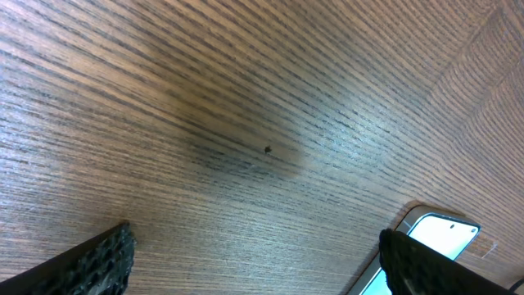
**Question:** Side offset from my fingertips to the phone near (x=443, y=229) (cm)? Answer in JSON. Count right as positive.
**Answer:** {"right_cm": 11.2}

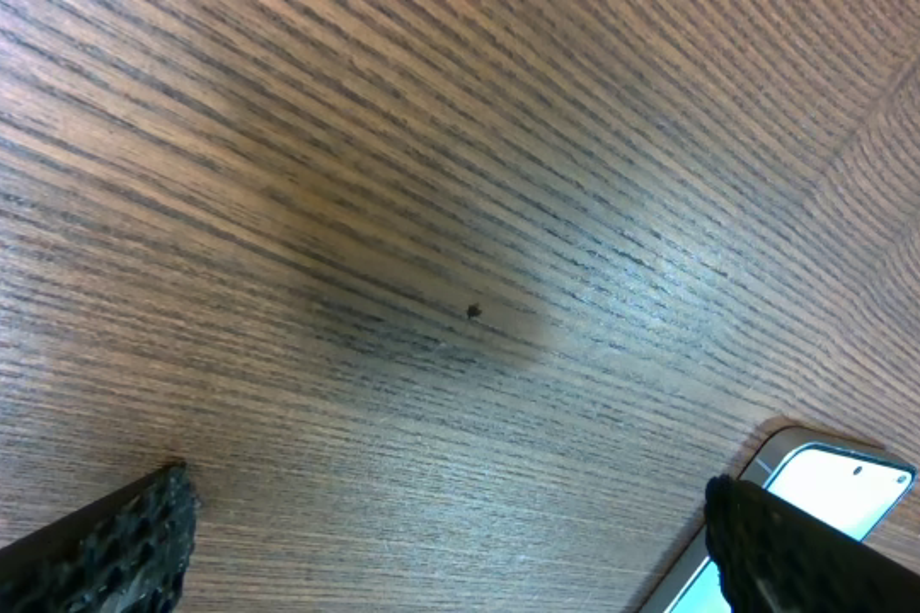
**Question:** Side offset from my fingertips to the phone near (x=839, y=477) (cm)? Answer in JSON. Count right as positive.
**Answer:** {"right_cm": 11.2}

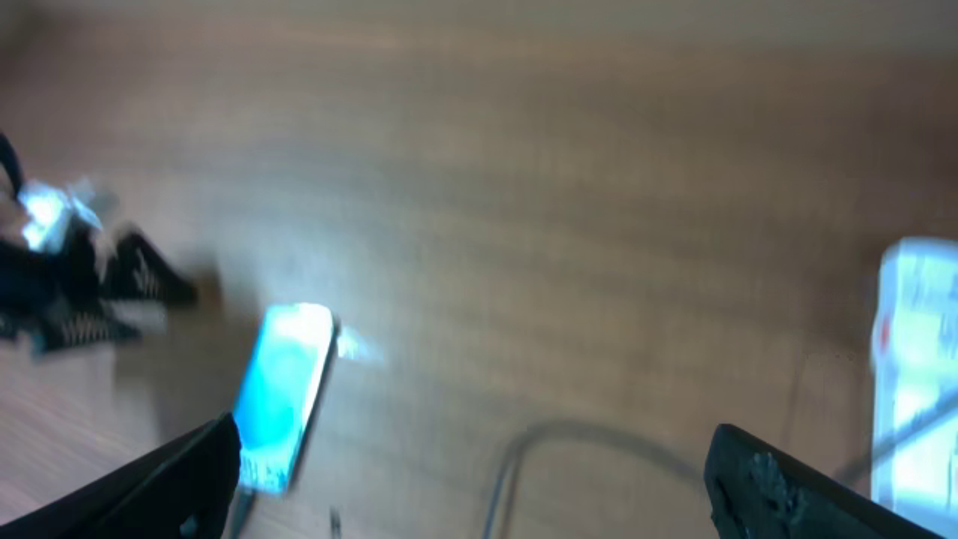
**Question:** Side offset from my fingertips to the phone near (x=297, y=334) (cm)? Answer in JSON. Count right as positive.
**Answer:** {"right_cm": -16.0}

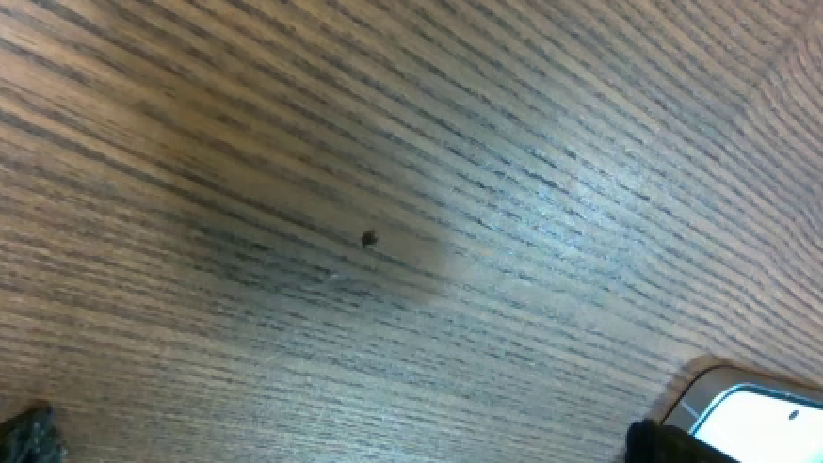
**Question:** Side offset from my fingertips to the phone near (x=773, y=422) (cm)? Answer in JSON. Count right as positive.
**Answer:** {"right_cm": 11.2}

